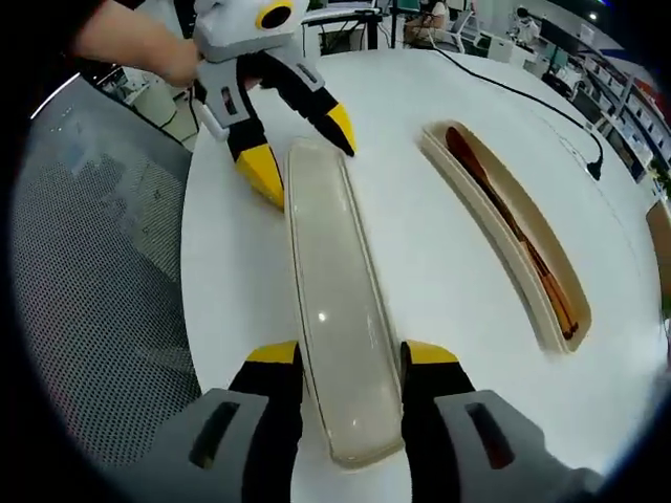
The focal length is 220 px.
### What depth does the camera see the spot at (395, 66) at?
33.1 centimetres.

### Would the spot at (434, 280) be farther from the viewpoint than the spot at (267, 358)? Return a boolean.
True

### how far away is the spot at (434, 280) from the spot at (222, 316)
15.2 centimetres.

### How far from the camera would you say the spot at (222, 316) is?
13.8 centimetres.

### Length of the straight line joining the spot at (395, 66) and the spot at (267, 358)?
49.7 centimetres.

### What is the depth value of the spot at (330, 211)?
16.2 centimetres.

### Need depth of the spot at (514, 216) from the camera.
14.8 centimetres.

